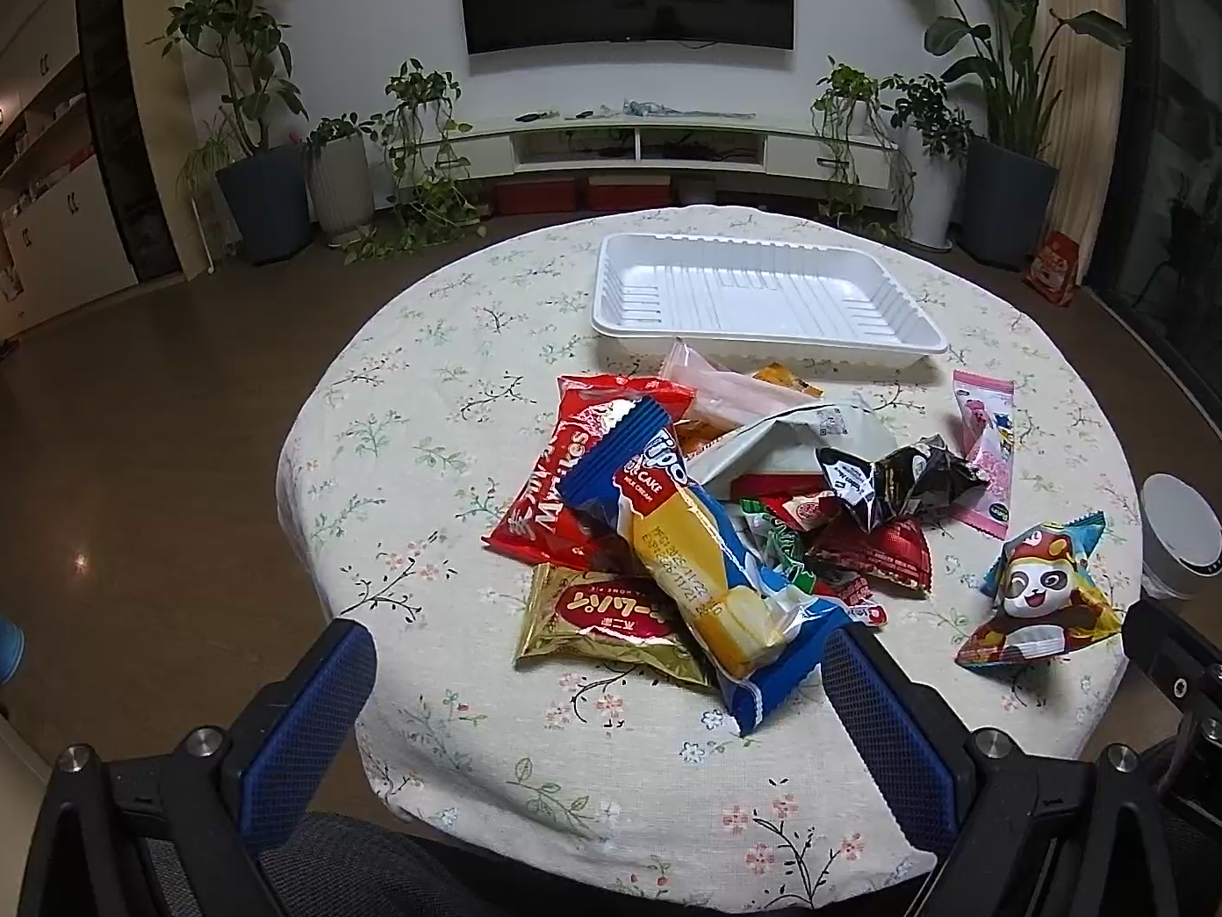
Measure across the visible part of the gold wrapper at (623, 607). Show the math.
Real size ≈ 4.2 cm
Edge pixels: (615, 662), (628, 577)
Size in the image = √((628 − 615)² + (662 − 577)²) = 86 px
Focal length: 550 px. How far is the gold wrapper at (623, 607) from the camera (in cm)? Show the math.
Depth = focal length × real size ÷ size in the image = 550 × 4.2 ÷ 86 = 26.9 cm
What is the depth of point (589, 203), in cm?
217.9
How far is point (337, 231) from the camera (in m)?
2.13
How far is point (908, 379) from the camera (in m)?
0.41
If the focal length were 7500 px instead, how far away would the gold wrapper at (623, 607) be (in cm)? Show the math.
Depth = focal length × real size ÷ size in the image = 7500 × 4.2 ÷ 86 = 366.3 cm
